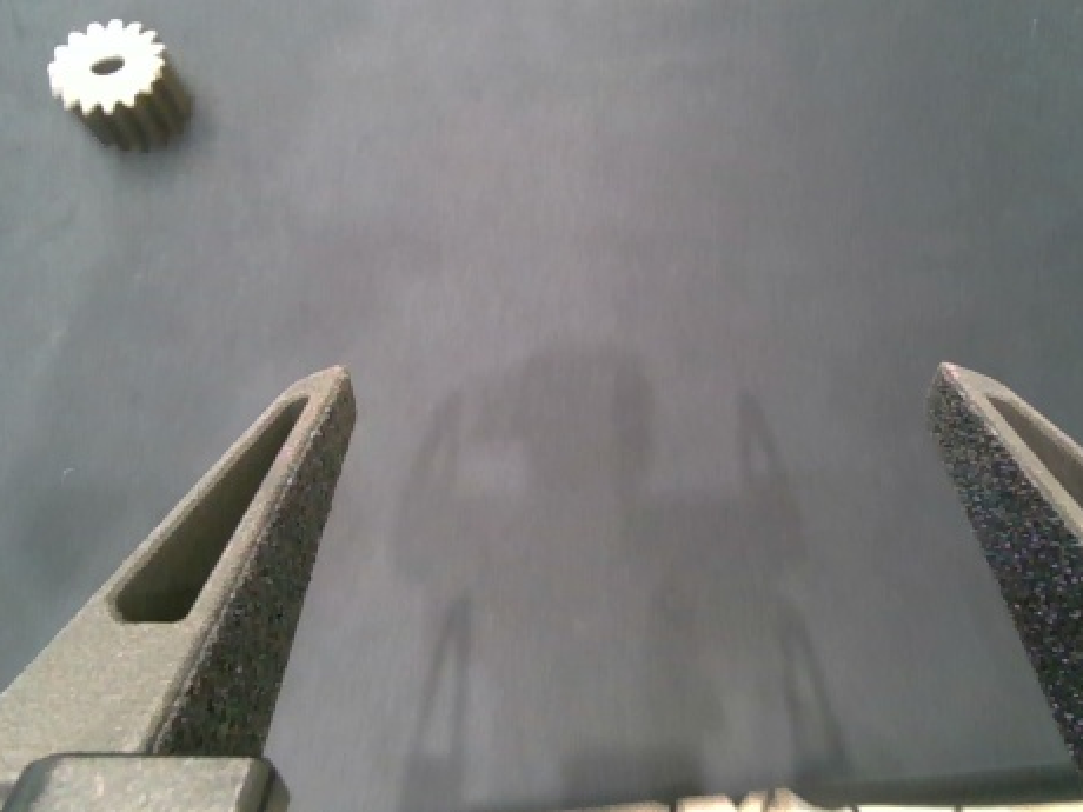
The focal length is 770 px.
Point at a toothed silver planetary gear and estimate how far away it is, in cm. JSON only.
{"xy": [114, 78], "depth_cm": 28.2}
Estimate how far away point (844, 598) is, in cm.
23.8
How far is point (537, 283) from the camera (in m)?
0.280
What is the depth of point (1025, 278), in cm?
28.2
